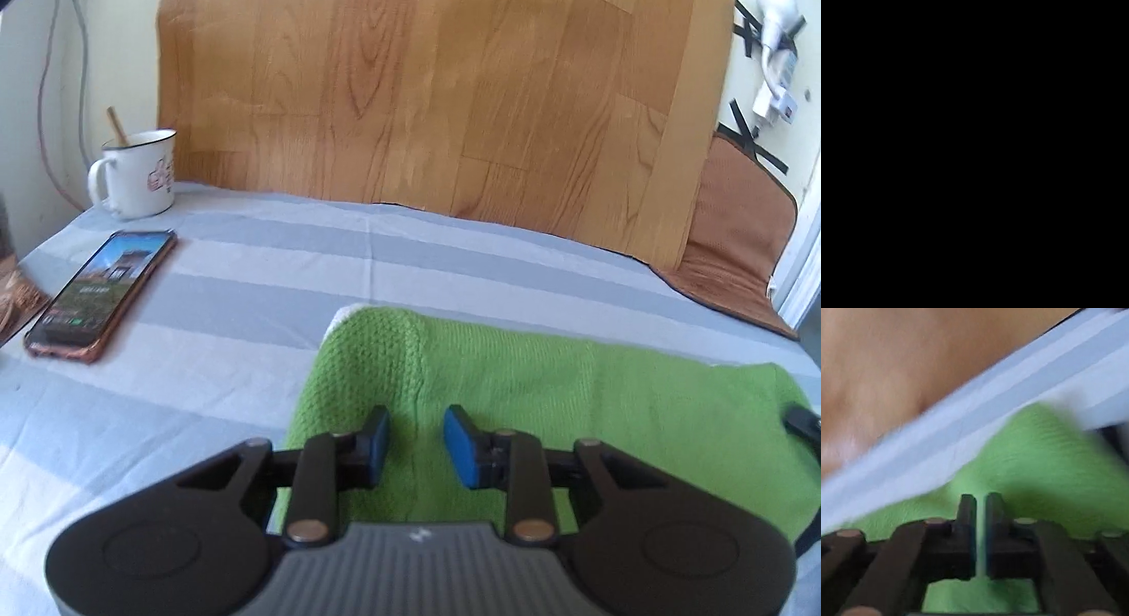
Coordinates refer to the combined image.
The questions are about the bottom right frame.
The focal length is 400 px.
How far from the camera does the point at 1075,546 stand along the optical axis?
8.6cm

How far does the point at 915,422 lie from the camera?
1.770 feet

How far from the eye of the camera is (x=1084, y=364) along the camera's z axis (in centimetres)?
32.1

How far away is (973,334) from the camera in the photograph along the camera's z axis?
450 mm

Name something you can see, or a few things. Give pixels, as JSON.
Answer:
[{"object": "green garment", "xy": [1041, 451]}]

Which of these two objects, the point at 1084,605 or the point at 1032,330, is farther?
the point at 1032,330

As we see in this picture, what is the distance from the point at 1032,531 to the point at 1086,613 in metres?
0.038

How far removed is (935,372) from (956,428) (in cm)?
10.5

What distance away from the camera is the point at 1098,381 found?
0.941 ft

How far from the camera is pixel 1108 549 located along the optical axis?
8.3 centimetres

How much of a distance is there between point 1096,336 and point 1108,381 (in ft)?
0.280

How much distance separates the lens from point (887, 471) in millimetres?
482

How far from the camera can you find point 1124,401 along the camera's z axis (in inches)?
9.73

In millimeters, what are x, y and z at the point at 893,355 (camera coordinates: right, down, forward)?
(-105, -134, 488)

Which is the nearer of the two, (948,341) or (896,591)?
(896,591)

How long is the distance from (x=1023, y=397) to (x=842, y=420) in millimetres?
317

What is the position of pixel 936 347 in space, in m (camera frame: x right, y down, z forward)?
(-0.047, -0.138, 0.469)
